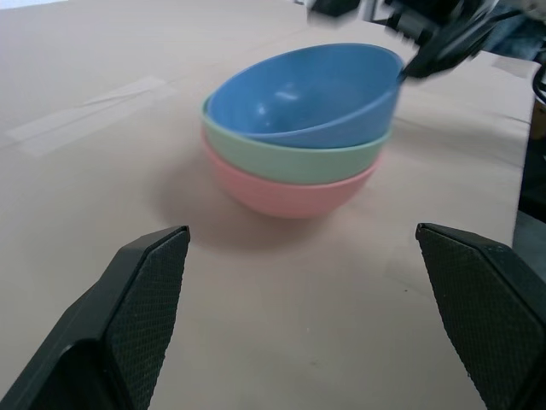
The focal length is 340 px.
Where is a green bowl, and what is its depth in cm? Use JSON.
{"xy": [274, 162], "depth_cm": 18.9}
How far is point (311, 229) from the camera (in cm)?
23.7
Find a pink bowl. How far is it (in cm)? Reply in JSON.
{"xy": [271, 198], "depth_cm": 20.8}
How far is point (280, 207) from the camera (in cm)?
21.3
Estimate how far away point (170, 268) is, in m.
0.084
